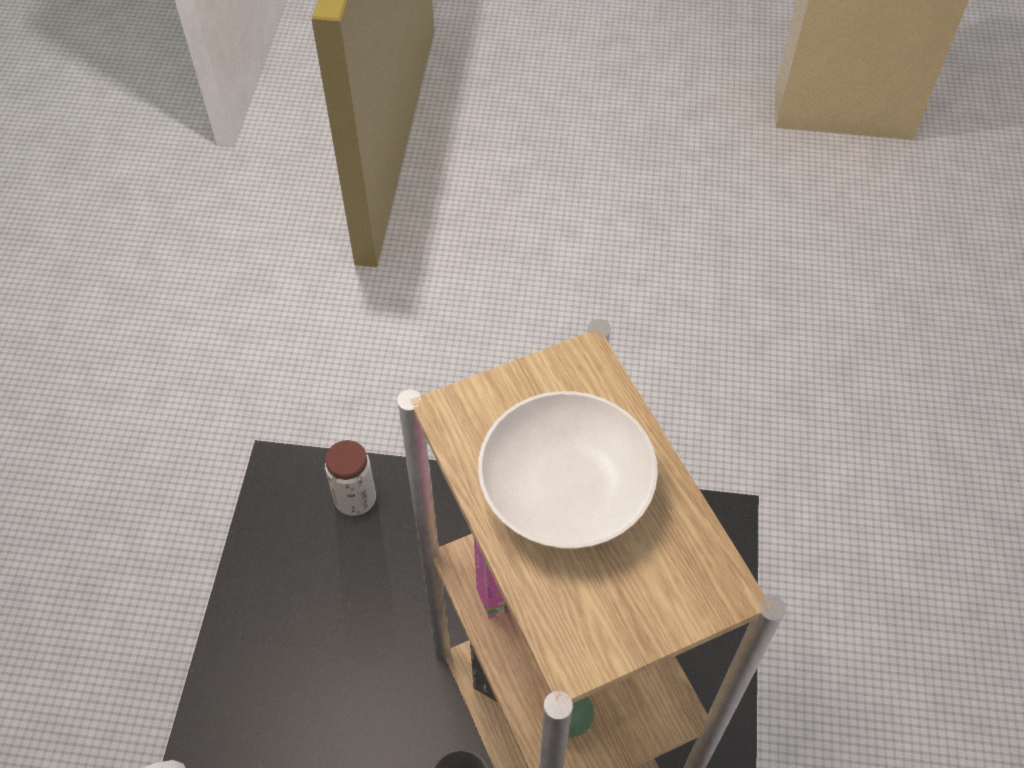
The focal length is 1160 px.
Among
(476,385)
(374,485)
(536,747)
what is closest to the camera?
(476,385)

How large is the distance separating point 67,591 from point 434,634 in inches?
49.67

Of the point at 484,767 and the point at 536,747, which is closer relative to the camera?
the point at 536,747

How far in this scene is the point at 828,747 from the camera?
2252mm

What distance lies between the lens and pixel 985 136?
10.406 feet

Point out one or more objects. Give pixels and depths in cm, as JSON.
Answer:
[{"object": "bowl", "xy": [567, 469], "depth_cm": 99.5}]

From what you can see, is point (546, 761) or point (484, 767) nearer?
point (546, 761)

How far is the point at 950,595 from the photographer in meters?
2.43

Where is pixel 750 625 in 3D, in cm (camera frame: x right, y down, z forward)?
(19.8, 20.1, 96.1)

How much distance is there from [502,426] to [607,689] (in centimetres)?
37.8

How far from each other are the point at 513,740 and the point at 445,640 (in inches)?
6.12

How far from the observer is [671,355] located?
9.073 ft

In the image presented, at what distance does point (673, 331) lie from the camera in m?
2.81

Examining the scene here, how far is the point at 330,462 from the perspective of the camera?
5.246 ft

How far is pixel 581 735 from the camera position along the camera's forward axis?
118.7 centimetres

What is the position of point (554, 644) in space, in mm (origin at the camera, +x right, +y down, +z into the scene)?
(34, 205, 912)

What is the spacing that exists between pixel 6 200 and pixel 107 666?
136.0 cm

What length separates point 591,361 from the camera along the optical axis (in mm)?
1062
